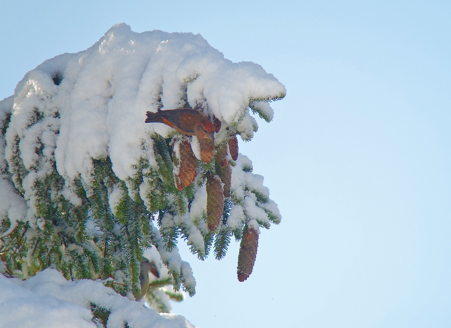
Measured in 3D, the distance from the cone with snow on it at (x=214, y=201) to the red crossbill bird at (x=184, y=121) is 248 mm.
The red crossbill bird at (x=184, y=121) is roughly 49 mm across.
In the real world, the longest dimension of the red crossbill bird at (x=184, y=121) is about 135 mm.
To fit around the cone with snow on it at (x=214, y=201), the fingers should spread 40 mm.
